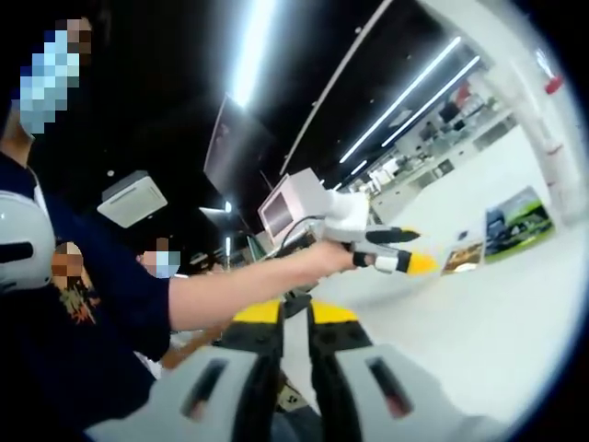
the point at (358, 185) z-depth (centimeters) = 494.9
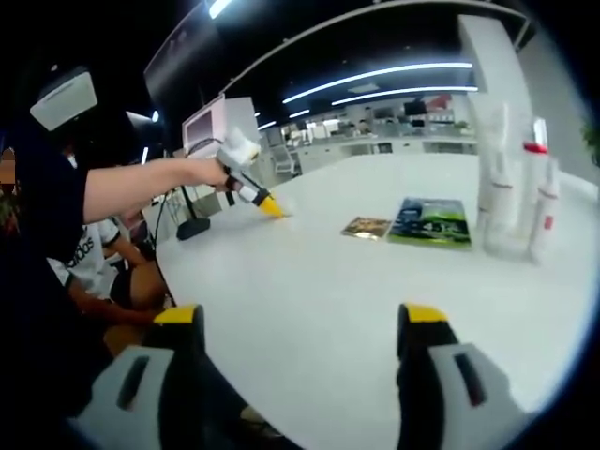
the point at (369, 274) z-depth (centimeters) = 19.4
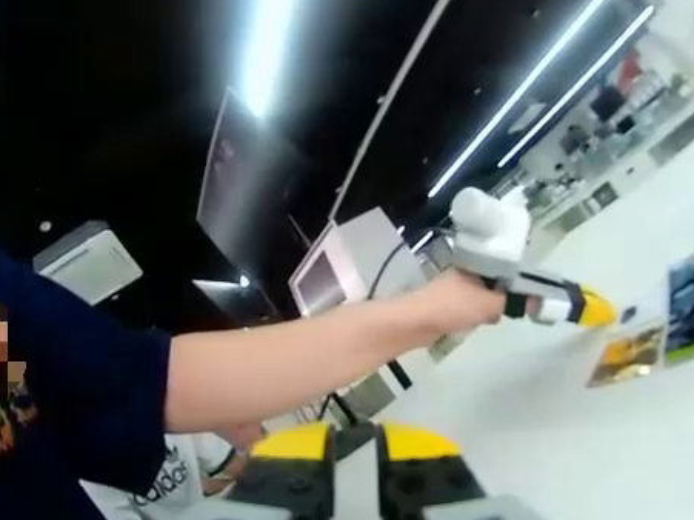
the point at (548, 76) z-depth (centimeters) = 347.1
